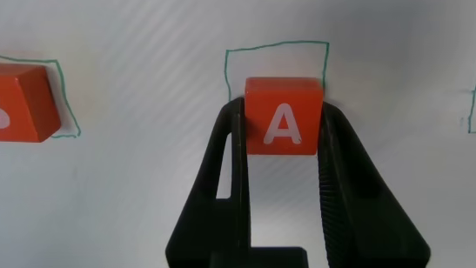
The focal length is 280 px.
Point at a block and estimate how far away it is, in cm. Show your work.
Pixel: (19, 110)
Edges: (21, 64), (21, 141)
Span in pixels = 141 - 64 = 77 px
Physical span ≈ 3.1 cm
Depth = focal length · physical span / span in pixels = 280 · 3.1 / 77 = 11.3 cm
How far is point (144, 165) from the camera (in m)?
0.14
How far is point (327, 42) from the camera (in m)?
0.11
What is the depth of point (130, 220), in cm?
15.4
